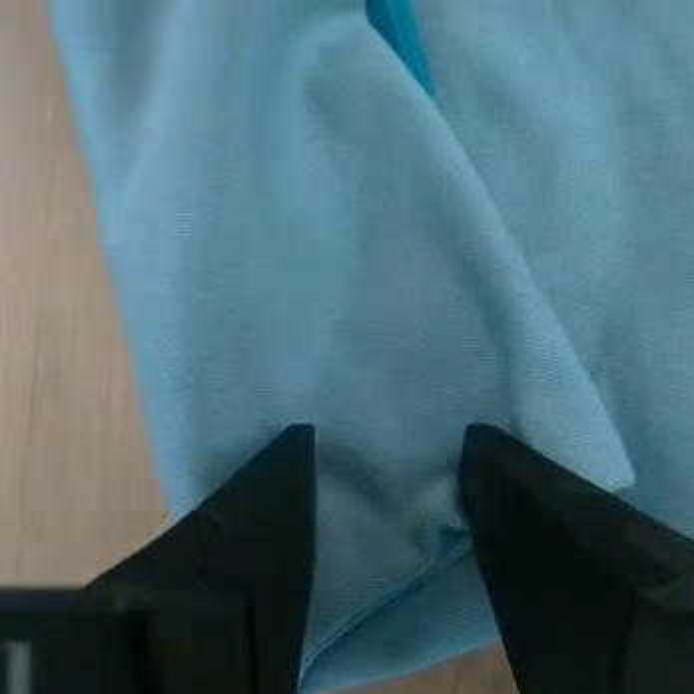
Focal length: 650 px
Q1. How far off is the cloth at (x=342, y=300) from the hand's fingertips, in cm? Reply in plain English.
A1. Distance from the claw tips to the cloth at (x=342, y=300) is estimated at 3.2 centimetres.

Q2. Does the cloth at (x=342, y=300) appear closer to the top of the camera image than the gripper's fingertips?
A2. Yes.

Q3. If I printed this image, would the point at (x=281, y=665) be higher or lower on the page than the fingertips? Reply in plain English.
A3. The point at (x=281, y=665) is lower in the image.

